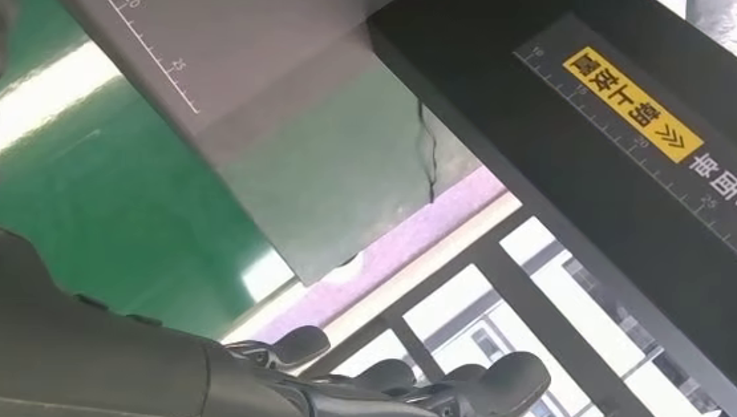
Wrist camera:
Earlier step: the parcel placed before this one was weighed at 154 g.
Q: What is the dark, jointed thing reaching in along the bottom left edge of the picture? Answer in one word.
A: Hand
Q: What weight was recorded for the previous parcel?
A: 154 g
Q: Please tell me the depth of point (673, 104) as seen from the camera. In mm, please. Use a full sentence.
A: In camera coordinates, point (673, 104) has a depth of 323 millimetres.
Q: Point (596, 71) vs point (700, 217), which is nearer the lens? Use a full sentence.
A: Weighing point (596, 71) against point (700, 217) for camera distance, the nearer is point (700, 217).
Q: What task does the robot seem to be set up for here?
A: It seems to be handling parcels at a scanning station.
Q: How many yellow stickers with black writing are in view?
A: There is one yellow sticker.
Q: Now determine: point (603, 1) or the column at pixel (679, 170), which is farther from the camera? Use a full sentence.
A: Of point (603, 1) and the column at pixel (679, 170), the one farther from the camera is point (603, 1).
